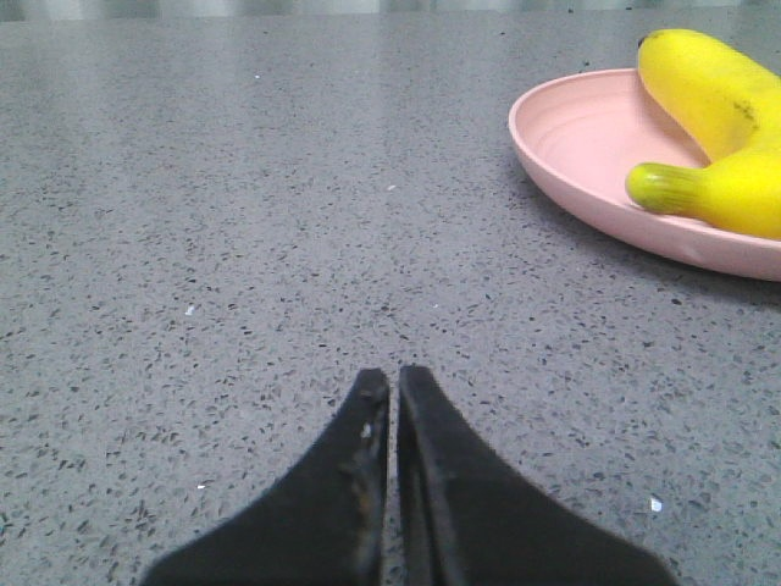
Starting from the middle of the photo, should the arm slide left or right to touch the banana at [720, 133]?
Right
Suppose the planner mirrors the frame horizontally. Which side, right or left, holds the banana at [720, 133]?
Left
